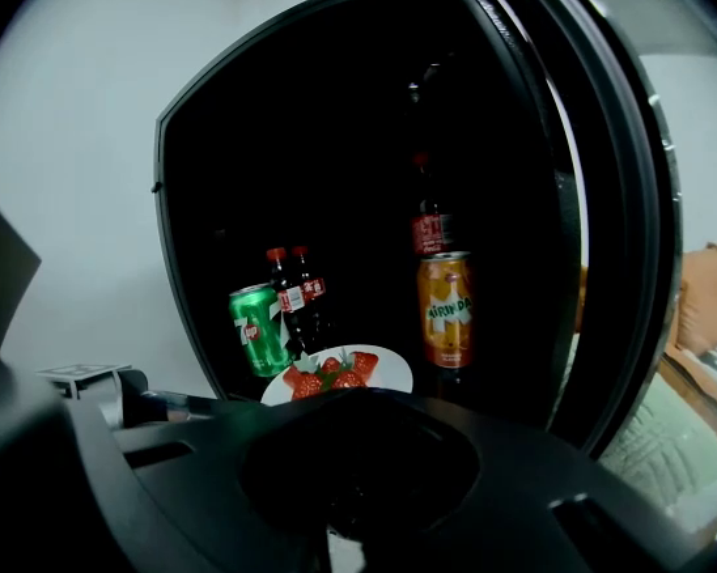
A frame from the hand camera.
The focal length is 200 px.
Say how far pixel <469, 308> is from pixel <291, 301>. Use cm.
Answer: Best guess: 22.1 cm.
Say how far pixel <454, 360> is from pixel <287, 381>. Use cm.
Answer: Best guess: 16.6 cm.
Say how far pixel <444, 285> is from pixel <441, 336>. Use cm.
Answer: Best guess: 4.9 cm.
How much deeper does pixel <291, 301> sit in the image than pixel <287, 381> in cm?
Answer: Close to 9.0 cm.
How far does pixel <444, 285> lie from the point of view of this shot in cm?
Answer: 16.4 cm.
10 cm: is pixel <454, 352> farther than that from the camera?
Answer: yes
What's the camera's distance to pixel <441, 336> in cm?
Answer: Its depth is about 17.3 cm.
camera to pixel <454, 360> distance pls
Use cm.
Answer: Somewhere near 17.1 cm.
